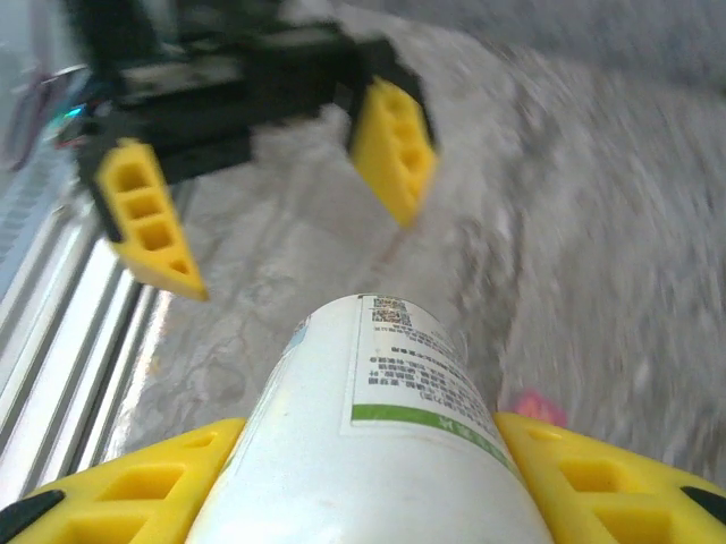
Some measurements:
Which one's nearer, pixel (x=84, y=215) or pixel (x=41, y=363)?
Pixel (x=41, y=363)
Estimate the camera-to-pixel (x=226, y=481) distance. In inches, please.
2.4 inches
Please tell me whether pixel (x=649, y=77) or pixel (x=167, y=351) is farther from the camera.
Pixel (x=649, y=77)
